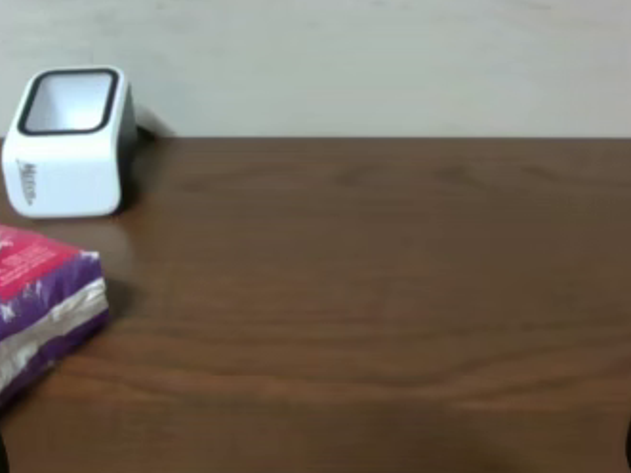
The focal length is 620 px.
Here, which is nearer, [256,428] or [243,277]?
[256,428]

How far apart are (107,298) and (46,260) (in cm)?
7.2

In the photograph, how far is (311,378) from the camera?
0.34 m

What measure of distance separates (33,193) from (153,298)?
0.482 feet

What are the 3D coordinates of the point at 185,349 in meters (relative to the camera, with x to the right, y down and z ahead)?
(-0.075, 0.065, 0.356)

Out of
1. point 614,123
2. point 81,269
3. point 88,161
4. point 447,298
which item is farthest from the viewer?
point 614,123

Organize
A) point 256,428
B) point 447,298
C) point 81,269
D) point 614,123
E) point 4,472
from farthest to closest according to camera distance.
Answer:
point 614,123, point 447,298, point 81,269, point 256,428, point 4,472

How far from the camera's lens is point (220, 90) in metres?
0.58

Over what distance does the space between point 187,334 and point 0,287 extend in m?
0.11

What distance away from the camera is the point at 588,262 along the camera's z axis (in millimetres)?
426

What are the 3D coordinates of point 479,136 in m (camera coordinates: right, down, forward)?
(0.156, -0.096, 0.593)

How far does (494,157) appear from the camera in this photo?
22.36 inches

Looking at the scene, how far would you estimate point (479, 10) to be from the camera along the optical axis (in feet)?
1.74

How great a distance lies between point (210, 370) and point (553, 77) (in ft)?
1.35

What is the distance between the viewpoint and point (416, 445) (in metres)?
0.30

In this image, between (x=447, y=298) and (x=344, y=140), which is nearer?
(x=447, y=298)

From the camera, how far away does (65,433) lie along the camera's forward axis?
0.30m

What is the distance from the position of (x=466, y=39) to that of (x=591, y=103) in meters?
0.13

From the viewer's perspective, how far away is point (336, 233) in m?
0.46

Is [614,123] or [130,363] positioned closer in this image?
[130,363]

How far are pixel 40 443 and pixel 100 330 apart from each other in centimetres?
8.3

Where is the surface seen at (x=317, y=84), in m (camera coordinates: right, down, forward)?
(0.001, -0.141, 0.573)

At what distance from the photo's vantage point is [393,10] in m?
0.53
